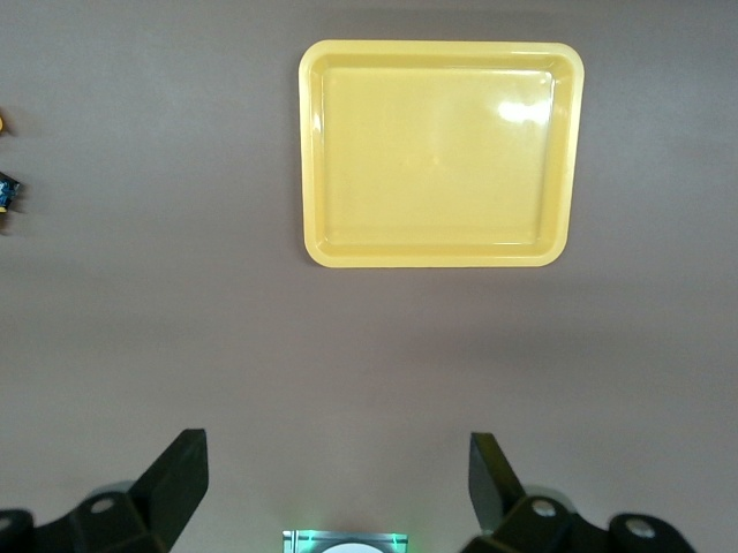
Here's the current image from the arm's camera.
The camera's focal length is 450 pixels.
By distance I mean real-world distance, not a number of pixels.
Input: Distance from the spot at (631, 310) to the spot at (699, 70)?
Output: 12.4 in.
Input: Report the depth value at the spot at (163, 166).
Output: 21.9 in.
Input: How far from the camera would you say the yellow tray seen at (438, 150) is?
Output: 22.2 in.
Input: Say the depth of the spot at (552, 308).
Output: 24.3 in.
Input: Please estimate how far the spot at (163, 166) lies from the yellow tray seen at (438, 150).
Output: 13.7 in.
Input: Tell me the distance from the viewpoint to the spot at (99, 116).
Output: 21.3 in.
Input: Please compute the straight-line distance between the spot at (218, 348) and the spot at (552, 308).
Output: 18.4 in.
